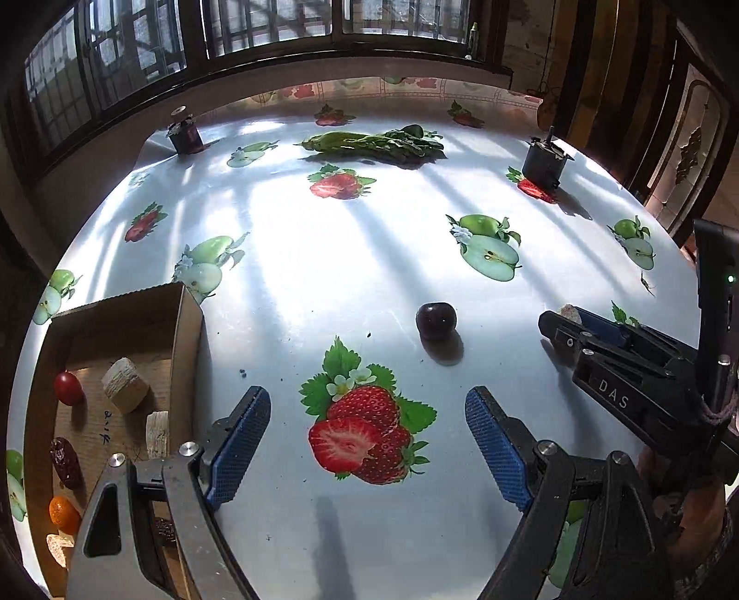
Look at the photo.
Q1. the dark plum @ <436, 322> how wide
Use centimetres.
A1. 2.7 cm

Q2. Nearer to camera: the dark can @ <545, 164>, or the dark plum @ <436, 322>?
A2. the dark plum

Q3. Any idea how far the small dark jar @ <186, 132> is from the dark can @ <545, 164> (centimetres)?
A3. 61.4 cm

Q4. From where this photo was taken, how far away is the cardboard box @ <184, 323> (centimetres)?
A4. 16.1 cm

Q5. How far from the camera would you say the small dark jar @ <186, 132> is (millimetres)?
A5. 379 mm

